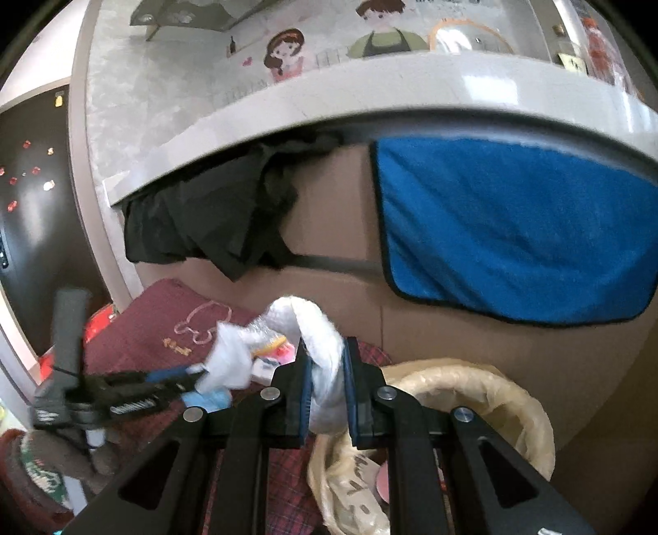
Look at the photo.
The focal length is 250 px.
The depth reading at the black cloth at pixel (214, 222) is 326mm.
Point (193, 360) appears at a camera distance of 348mm.
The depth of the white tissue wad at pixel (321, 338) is 108mm.
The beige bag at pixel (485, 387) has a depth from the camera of 238mm.
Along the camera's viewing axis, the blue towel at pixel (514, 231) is 178mm out.
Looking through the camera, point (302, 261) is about 347mm away.
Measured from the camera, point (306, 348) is 107mm away.
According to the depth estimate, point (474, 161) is 173mm from the camera.
